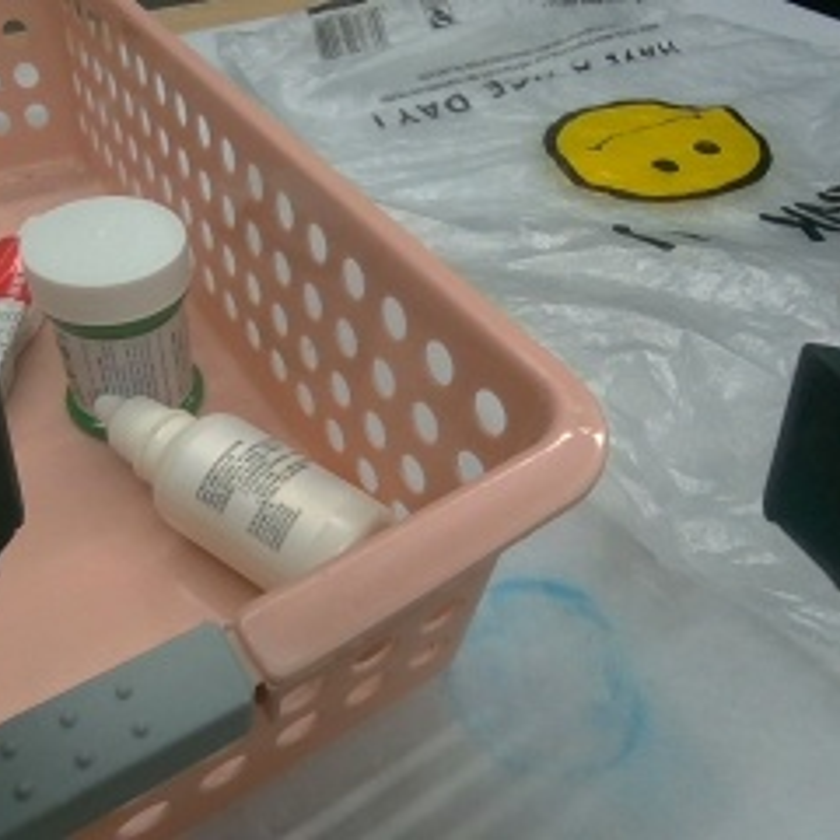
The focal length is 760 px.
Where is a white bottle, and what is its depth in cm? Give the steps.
Location: (267, 512)
Endpoints: (194, 542), (261, 431)
Size in pixels = √((261 − 194)² + (542 − 431)²) = 130 px
True size ≈ 3.0 cm
Distance = focal length × true size ÷ size in pixels = 760 × 3.0 ÷ 130 = 17.5 cm
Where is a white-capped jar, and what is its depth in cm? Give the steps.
Location: (103, 250)
Endpoints: (91, 200), (145, 392)
Size in pixels = √((145 − 91)² + (392 − 200)²) = 199 px
True size ≈ 5.1 cm
Distance = focal length × true size ÷ size in pixels = 760 × 5.1 ÷ 199 = 19.5 cm
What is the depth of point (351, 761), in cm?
15.6
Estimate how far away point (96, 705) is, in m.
0.080
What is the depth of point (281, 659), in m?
0.086
